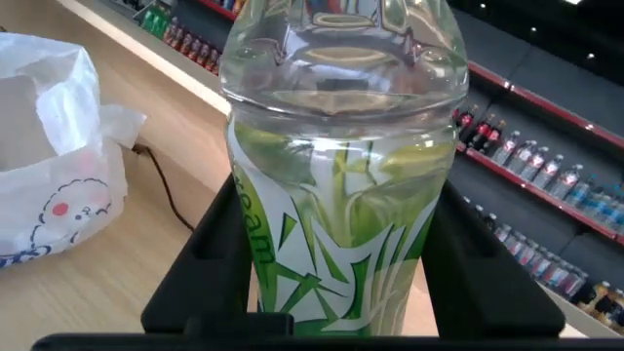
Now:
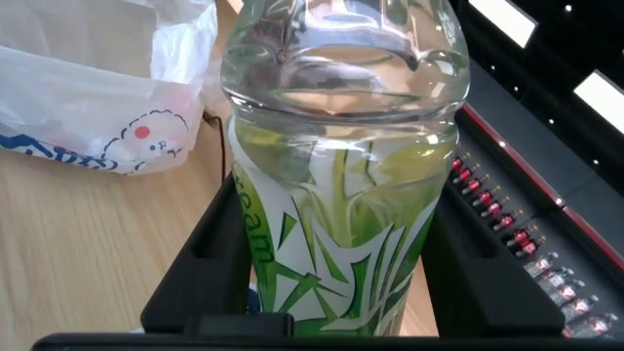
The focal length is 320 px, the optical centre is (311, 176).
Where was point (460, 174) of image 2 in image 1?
hidden
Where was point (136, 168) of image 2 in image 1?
[72, 240]
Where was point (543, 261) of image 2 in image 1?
[510, 142]
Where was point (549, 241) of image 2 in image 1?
[510, 122]
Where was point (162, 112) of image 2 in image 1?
[70, 184]
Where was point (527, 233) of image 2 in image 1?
[489, 122]
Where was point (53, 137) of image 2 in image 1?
out of view
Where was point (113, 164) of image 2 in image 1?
[46, 248]
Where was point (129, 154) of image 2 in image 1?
[58, 233]
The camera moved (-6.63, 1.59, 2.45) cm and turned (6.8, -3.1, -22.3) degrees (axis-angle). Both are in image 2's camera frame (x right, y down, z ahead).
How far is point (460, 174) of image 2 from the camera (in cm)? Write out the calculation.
In image 1: hidden, so can't triangulate
Estimated depth ≈ 184.5 cm
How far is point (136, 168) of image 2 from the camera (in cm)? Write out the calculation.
In image 1: (72, 240)
Lens distortion: small
Corrected for the turn = (72, 240) rotated by (-6.8, 3.1, 22.3) degrees = (81, 185)
Disparity in x = 81 - 136 = -55 px
Pixels from centre = 81 - 311 = -230 px
Depth = (focal length × move right - pixels from centre × move ahead) / disparity = (320 × (-6.63) - (-230) × 2.45) / (-55) = (-2121.6 - (-563.5)) / (-55) = -1558.1 / (-55) = 28.3 cm
